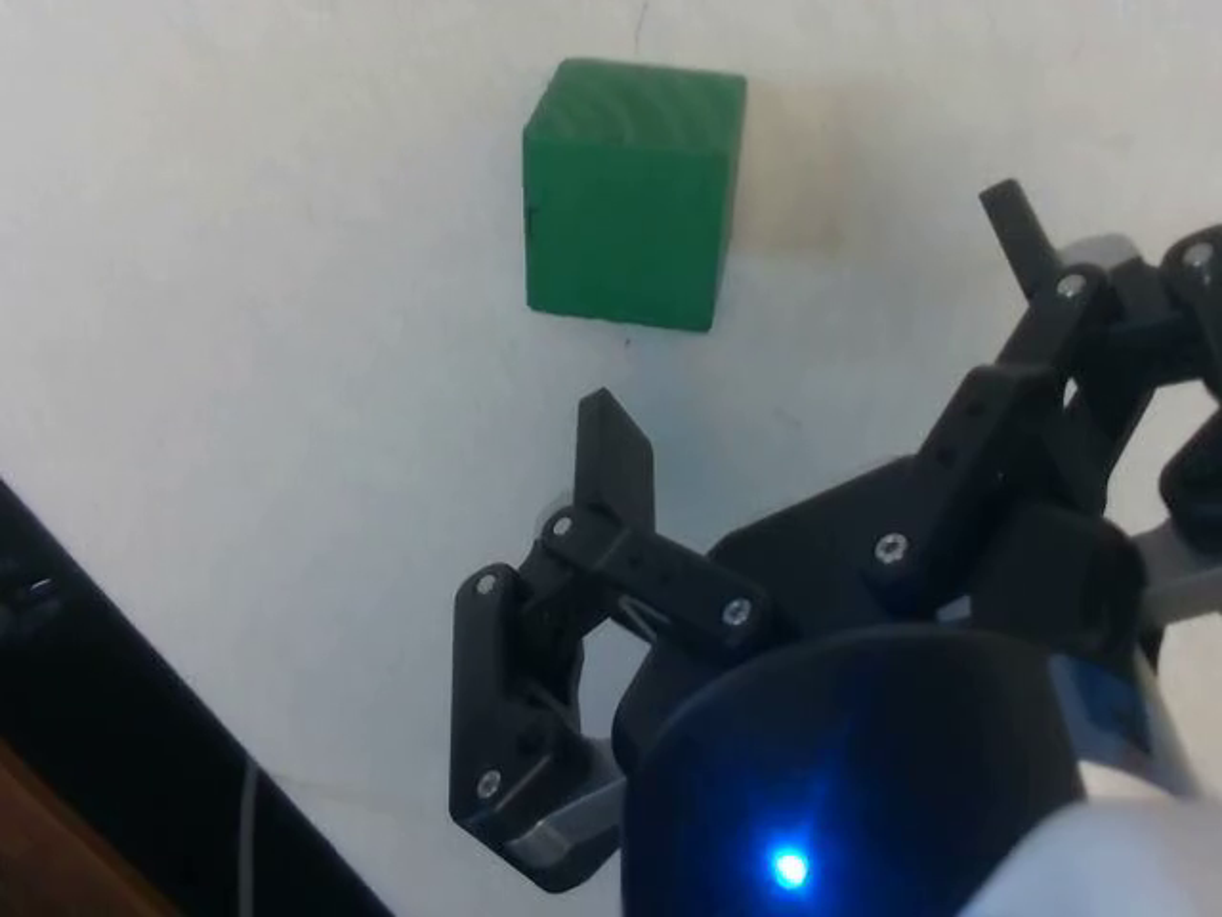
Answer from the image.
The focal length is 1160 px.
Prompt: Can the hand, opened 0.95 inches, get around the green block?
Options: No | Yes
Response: No

